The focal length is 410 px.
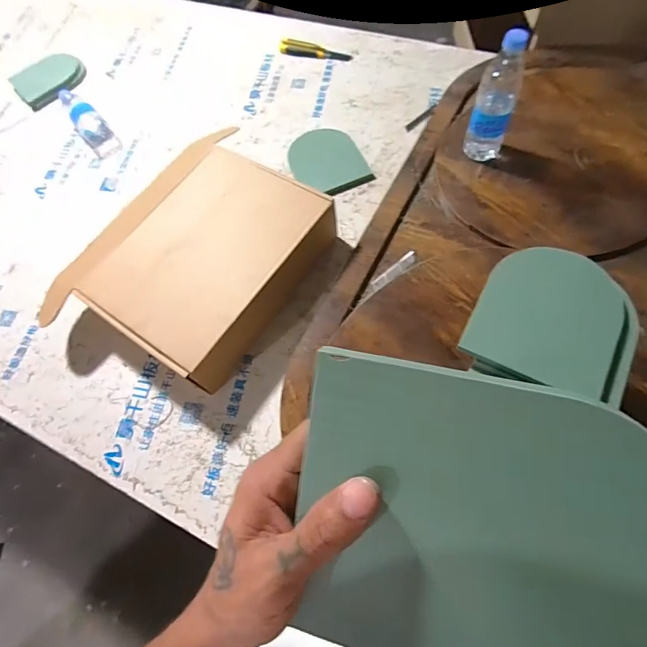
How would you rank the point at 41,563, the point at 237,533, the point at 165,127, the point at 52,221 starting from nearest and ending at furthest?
the point at 237,533
the point at 52,221
the point at 165,127
the point at 41,563

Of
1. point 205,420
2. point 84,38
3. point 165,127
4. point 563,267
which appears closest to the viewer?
point 563,267

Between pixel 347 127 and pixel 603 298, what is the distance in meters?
0.657

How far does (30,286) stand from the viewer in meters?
0.838

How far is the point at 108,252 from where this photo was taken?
71.3 centimetres

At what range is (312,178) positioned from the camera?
855 millimetres

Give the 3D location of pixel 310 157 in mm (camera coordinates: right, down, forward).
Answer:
(-29, -355, 875)

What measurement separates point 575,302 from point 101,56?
1.286 meters

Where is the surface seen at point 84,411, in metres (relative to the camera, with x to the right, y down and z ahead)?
(-0.413, 0.152, 0.708)

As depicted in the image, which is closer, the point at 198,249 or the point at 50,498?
the point at 198,249

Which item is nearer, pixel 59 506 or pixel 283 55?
pixel 283 55

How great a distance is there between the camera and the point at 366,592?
7.68 inches

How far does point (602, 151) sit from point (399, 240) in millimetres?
418

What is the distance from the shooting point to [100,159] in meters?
0.956

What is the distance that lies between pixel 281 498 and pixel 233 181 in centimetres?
65.6

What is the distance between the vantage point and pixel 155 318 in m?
0.634

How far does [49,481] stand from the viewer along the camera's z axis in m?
1.476

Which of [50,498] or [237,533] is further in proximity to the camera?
[50,498]

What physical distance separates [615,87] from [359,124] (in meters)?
0.501

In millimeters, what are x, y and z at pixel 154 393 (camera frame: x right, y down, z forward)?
(-290, 119, 700)

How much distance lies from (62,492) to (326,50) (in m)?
1.635

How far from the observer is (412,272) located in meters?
0.716

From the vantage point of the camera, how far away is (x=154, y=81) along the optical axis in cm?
105.7
